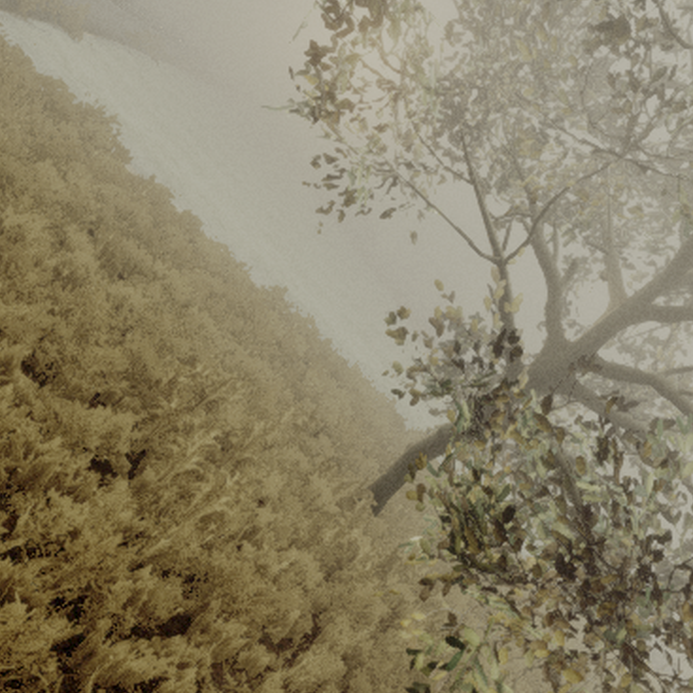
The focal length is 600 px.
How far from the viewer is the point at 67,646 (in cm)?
404

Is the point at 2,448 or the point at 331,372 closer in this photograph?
the point at 2,448

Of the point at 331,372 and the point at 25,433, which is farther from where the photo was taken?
the point at 331,372

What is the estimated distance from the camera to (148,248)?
10625 millimetres

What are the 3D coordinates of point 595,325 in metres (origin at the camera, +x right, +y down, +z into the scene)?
(3.68, -0.27, 8.70)

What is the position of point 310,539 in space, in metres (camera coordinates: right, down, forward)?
(-0.43, 2.41, 7.27)

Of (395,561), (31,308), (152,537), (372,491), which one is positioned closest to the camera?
(152,537)

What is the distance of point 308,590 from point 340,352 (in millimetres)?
13503

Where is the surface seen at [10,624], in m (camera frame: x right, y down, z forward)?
(-1.71, 1.44, 3.11)

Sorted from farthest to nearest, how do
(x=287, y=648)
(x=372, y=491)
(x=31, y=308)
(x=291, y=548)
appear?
(x=372, y=491), (x=291, y=548), (x=31, y=308), (x=287, y=648)

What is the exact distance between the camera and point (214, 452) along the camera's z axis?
7.17 m

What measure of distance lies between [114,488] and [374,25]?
510 centimetres

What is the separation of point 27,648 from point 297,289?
19342 millimetres

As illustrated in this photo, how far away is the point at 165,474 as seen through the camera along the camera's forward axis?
6.01 metres

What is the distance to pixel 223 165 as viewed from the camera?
110ft

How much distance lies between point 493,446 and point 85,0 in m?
26.4

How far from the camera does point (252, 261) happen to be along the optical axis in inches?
755

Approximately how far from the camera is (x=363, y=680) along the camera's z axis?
5603 millimetres

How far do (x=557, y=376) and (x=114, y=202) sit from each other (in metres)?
7.78

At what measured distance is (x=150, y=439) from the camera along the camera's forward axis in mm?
6439

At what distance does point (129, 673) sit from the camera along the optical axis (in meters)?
3.99

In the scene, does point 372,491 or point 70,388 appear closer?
point 70,388

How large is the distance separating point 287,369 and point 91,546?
24.9 feet
